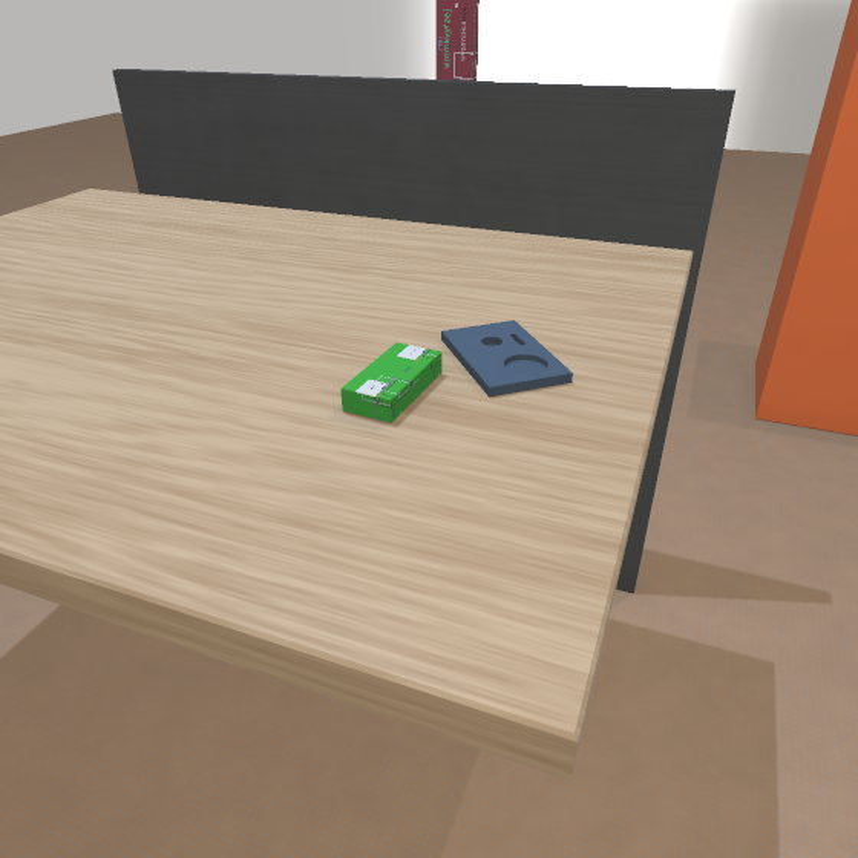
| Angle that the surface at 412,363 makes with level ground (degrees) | 1 |
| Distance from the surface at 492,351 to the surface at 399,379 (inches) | 3.7 |
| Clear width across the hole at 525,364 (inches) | 1.3 |
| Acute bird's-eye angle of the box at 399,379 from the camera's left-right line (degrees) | 64 |
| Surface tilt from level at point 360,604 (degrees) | 0 |
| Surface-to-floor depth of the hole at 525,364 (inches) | 0.2 |
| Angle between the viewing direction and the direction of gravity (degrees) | 58 |
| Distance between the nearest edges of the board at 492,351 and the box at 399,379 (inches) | 0.8 |
